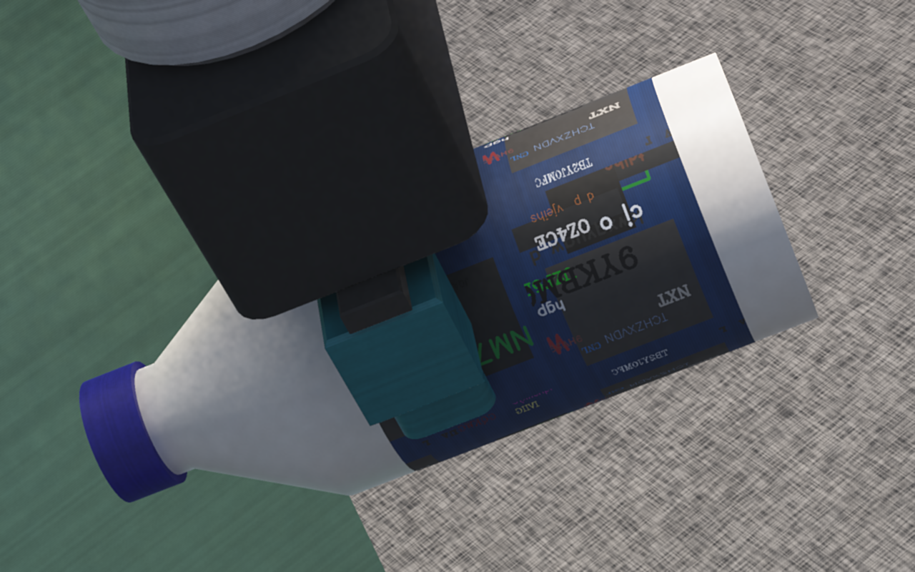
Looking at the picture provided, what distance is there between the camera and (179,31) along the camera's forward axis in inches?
18.10

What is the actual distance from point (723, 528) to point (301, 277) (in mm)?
1275

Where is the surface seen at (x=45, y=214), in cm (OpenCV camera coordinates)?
(-10.0, -1.7, 59.1)

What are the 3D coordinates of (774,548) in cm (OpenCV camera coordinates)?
(22.1, 18.3, 170.1)

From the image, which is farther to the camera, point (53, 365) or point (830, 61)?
point (830, 61)

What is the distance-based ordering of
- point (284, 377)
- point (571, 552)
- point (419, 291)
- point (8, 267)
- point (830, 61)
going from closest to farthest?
point (419, 291) → point (284, 377) → point (8, 267) → point (571, 552) → point (830, 61)

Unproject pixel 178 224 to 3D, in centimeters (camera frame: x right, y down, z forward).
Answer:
(-7.1, -1.6, 61.7)

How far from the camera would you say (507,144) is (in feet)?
1.765

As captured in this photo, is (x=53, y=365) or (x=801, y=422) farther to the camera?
(x=801, y=422)

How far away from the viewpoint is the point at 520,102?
83.96 inches

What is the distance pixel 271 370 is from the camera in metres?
0.527

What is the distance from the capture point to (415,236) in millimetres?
480

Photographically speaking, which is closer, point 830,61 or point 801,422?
point 801,422

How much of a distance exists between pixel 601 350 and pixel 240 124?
0.356ft

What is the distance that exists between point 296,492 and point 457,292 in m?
0.177

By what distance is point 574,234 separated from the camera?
51.8 cm

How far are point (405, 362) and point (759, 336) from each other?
8.9 cm

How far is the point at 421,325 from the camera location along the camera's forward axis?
1.599 ft

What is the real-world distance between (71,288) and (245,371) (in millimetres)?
90

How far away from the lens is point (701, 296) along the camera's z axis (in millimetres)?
520

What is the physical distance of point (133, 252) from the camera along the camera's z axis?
2.008 ft

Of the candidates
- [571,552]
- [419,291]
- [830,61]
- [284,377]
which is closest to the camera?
[419,291]

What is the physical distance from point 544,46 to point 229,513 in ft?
5.054
